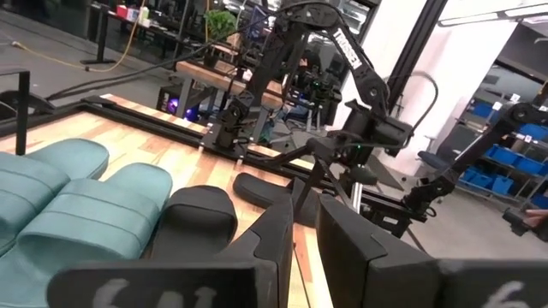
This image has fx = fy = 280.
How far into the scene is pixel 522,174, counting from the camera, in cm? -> 451.4
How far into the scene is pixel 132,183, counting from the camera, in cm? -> 38.4
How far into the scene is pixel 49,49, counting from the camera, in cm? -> 369.0
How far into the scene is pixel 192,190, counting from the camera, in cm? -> 38.4
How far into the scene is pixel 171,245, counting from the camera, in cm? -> 30.7
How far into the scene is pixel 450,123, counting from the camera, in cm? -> 391.7
